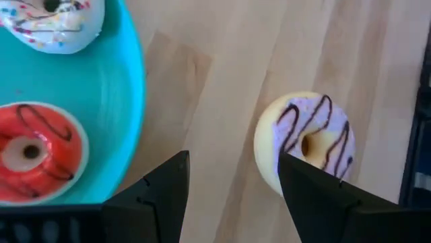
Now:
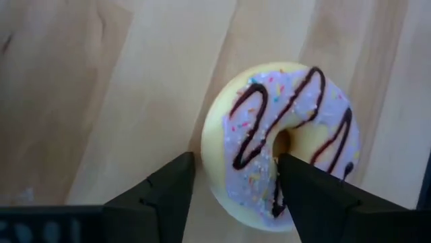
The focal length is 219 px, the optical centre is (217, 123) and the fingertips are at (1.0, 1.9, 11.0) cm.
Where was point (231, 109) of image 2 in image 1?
[278, 119]
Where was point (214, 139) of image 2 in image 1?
[267, 137]
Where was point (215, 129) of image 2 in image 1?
[267, 131]
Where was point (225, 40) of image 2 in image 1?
[266, 76]
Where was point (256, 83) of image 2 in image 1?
[291, 104]
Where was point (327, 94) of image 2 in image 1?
[334, 112]
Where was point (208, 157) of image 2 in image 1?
[261, 149]
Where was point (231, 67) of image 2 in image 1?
[271, 93]
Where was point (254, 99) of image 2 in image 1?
[291, 113]
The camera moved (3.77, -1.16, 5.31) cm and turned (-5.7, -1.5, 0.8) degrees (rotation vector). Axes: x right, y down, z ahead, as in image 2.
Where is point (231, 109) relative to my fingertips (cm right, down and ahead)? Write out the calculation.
Match in image 1: (278, 119)
Lens distortion: small
Without the rotation = (278, 119) rotated by (5.7, 1.5, -0.8) degrees = (284, 96)
Disparity in x = 284 - 231 = 53 px
Pixels from centre = 284 - 217 = 67 px
Depth = (focal length * move right - pixels from centre * move ahead) / disparity = (219 * 3.77 - 67 * 5.31) / 53 = (825.63 - 355.77) / 53 = 469.86 / 53 = 8.9 cm
Right of the camera = (x - centre x) * depth / focal length = (231 - 217) * 8.9 / 219 = 0.6 cm
Down from the camera = (y - centre y) * depth / focal length = (109 - 123) * 8.9 / 219 = -0.6 cm
From the fingertips = (right, down, depth) - fingertips = (0.6, -0.6, 8.9) - (1.0, 1.9, 11.0) = (-0.4, -2.5, -2.1) cm
Between the fingers? no
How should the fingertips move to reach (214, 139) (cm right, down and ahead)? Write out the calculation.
Match in image 1: (267, 137)
Lens distortion: small
Without the rotation = (267, 137) rotated by (5.7, 1.5, -0.8) degrees = (273, 114)
Disparity in x = 273 - 214 = 59 px
Pixels from centre = 273 - 217 = 56 px
Depth = (focal length * move right - pixels from centre * move ahead) / disparity = (219 * 3.77 - 56 * 5.31) / 59 = (825.63 - 297.36) / 59 = 528.27 / 59 = 9.0 cm
Right of the camera = (x - centre x) * depth / focal length = (214 - 217) * 9.0 / 219 = -0.1 cm
Down from the camera = (y - centre y) * depth / focal length = (139 - 123) * 9.0 / 219 = 0.7 cm
From the fingertips = (right, down, depth) - fingertips = (-0.1, 0.7, 9.0) - (1.0, 1.9, 11.0) = (-1.1, -1.2, -2.0) cm
Between the fingers? no
